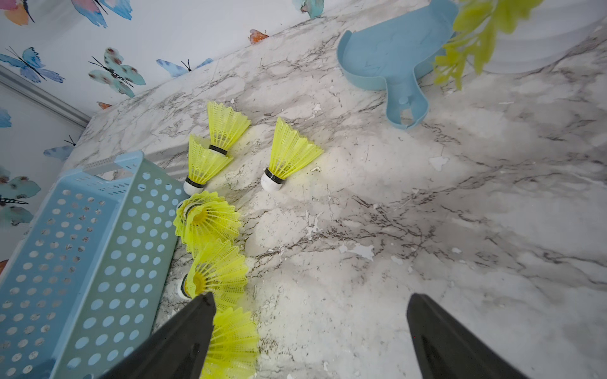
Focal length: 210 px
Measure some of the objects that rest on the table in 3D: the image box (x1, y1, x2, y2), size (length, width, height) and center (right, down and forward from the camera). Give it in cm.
yellow shuttlecock: [261, 117, 323, 192]; [7.6, 3.5, 5.5]; [-2.0, -3.2, 24.4] cm

